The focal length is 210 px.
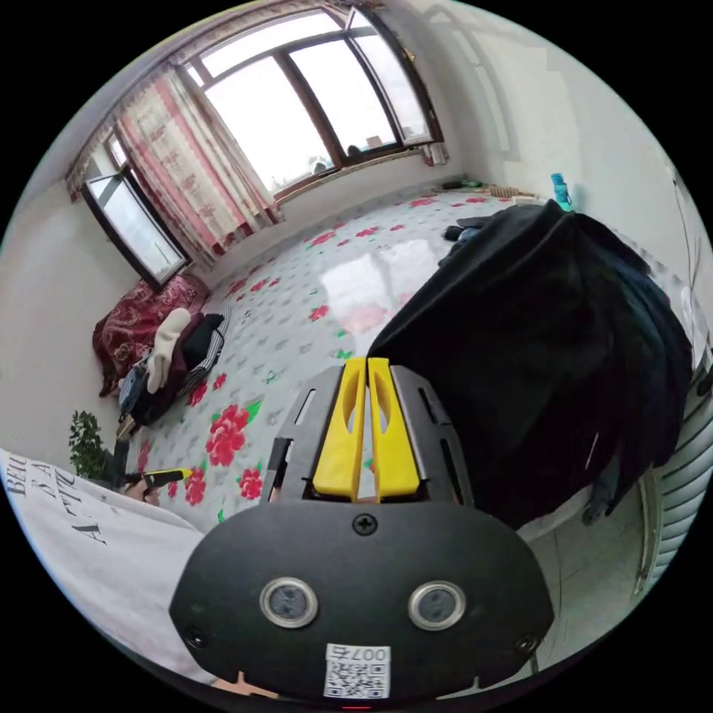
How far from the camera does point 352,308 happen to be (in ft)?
2.025

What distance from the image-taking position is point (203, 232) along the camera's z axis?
117.6cm

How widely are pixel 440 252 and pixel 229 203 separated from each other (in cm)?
155.5

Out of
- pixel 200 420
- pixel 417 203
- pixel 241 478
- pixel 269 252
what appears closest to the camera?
pixel 241 478

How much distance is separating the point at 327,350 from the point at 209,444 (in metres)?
0.455

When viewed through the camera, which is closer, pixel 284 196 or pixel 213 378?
pixel 213 378

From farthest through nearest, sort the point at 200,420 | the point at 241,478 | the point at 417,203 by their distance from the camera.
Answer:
the point at 417,203 > the point at 200,420 > the point at 241,478

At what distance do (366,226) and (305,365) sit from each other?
3.283 feet

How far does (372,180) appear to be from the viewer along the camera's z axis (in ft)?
3.981

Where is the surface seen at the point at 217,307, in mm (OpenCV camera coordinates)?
(-982, -406, 1241)

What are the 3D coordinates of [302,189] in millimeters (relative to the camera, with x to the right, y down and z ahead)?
(-409, -1284, 1180)

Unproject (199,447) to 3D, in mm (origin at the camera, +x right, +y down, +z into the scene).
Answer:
(-497, 255, 513)

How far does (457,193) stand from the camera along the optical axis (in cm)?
107.4

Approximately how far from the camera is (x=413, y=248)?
0.729 meters

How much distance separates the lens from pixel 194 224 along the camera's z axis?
110.1 cm

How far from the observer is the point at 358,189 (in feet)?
4.140

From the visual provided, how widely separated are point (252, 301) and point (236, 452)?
0.833 meters

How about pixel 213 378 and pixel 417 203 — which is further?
pixel 417 203

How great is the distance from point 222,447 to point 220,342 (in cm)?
54.8

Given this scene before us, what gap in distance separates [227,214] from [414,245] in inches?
56.75

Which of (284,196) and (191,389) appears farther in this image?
(284,196)

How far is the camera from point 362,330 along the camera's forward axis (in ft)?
1.781

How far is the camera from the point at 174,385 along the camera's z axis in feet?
2.229
